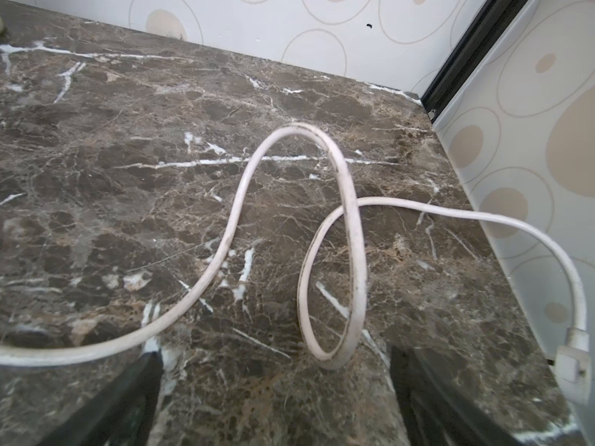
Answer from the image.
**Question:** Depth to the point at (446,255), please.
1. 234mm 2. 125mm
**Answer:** 1

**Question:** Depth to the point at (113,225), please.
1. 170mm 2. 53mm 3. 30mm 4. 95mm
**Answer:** 1

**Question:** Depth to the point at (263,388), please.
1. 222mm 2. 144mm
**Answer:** 2

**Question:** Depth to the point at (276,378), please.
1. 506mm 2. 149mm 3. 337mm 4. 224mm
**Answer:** 2

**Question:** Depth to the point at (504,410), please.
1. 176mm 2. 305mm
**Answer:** 1

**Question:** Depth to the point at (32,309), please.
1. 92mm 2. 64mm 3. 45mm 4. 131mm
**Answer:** 4

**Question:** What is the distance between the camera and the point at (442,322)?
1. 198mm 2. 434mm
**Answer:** 1

